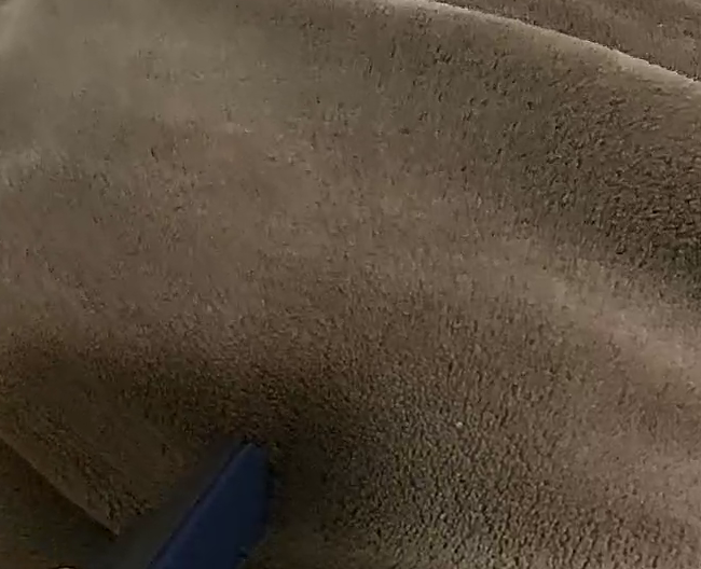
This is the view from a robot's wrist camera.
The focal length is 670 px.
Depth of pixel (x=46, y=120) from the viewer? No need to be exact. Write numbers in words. one hundred ninety millimetres
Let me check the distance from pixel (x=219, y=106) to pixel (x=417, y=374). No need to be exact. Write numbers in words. ninety-nine millimetres
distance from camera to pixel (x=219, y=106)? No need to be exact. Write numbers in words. one hundred seventy-one millimetres
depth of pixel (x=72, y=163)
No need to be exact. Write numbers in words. one hundred seventy-two millimetres
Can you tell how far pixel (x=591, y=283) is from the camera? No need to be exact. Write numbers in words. one hundred eight millimetres
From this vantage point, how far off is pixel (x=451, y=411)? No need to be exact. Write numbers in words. one hundred three millimetres
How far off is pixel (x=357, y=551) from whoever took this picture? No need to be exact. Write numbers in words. one hundred millimetres
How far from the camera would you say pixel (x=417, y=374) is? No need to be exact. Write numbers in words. one hundred eight millimetres
